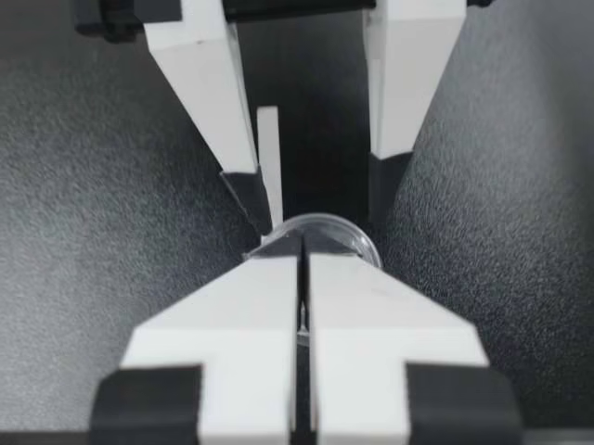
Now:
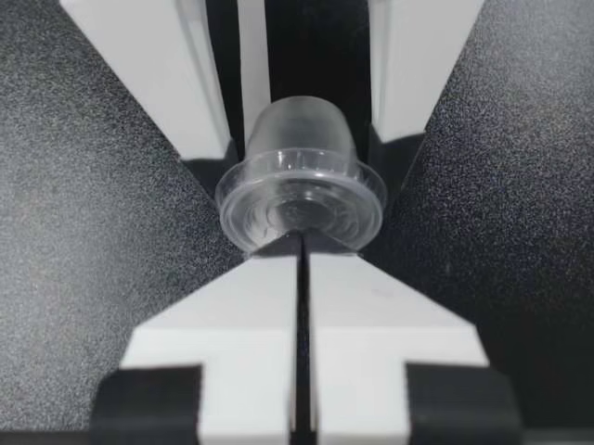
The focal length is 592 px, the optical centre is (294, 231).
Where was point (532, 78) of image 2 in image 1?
[484, 188]
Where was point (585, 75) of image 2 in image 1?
[524, 187]
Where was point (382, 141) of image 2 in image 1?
moved
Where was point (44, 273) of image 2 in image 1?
[99, 332]
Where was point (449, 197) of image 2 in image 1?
[421, 277]
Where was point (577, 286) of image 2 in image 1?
[523, 350]
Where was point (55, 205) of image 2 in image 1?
[111, 278]
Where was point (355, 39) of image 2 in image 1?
[348, 156]
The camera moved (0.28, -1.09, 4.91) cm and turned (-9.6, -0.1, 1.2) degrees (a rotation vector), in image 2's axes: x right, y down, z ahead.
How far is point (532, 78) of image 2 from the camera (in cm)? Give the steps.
In image 1: (484, 188)
Lens distortion: small
Corrected for the turn = (484, 188) rotated by (9.6, 0.1, -1.2) degrees = (488, 82)
Parallax in x = 488 - 532 = -44 px
Pixels from centre = 488 - 294 = 194 px
Depth = (focal length · move right - pixels from centre · move ahead) / parallax = (592 · 0.28 - 194 · 4.91) / (-44) = (165.76 - 952.54) / (-44) = -786.78 / (-44) = 17.9 cm
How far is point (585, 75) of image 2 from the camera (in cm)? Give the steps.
In image 1: (524, 187)
Lens distortion: small
Corrected for the turn = (524, 187) rotated by (9.6, 0.1, -1.2) degrees = (530, 80)
Parallax in x = 530 - 585 = -55 px
Pixels from centre = 530 - 294 = 236 px
Depth = (focal length · move right - pixels from centre · move ahead) / parallax = (592 · 0.28 - 236 · 4.91) / (-55) = (165.76 - 1158.76) / (-55) = -993 / (-55) = 18.1 cm
